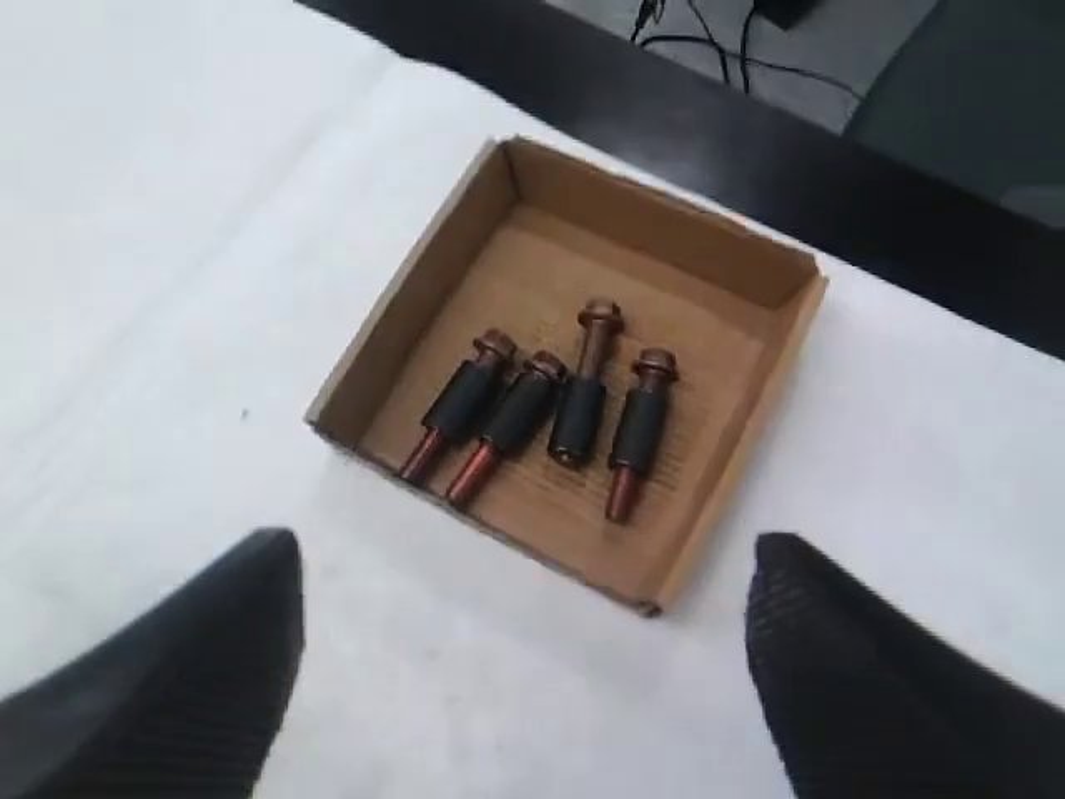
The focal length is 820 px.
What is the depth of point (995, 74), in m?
0.78
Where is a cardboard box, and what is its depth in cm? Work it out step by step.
Pixel: (391, 333)
Edge pixels: (403, 265), (752, 449)
Size in the image = √((752 − 403)² + (449 − 265)²) = 395 px
Actual size ≈ 15.8 cm
Depth = focal length × actual size / size in the image = 820 × 15.8 / 395 = 32.8 cm
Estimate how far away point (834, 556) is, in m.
0.33
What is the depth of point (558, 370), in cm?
34.7
